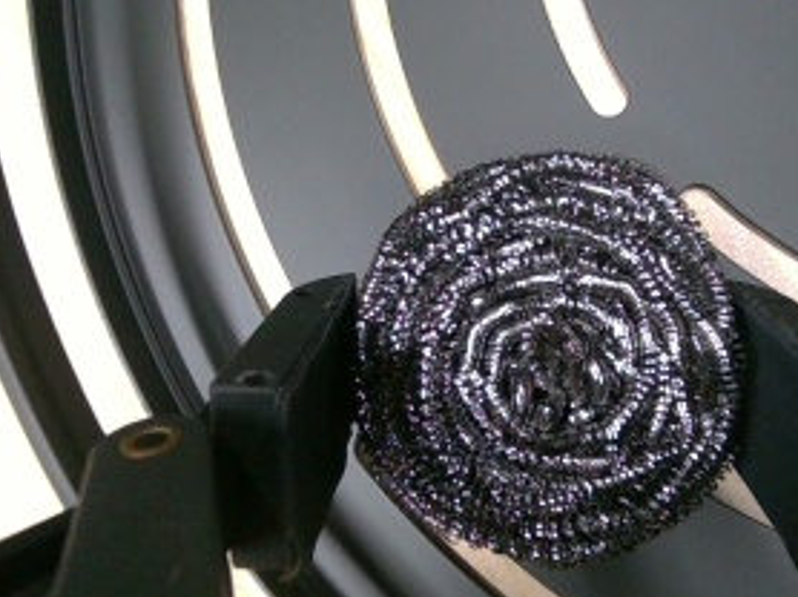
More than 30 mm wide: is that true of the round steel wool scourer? Yes.
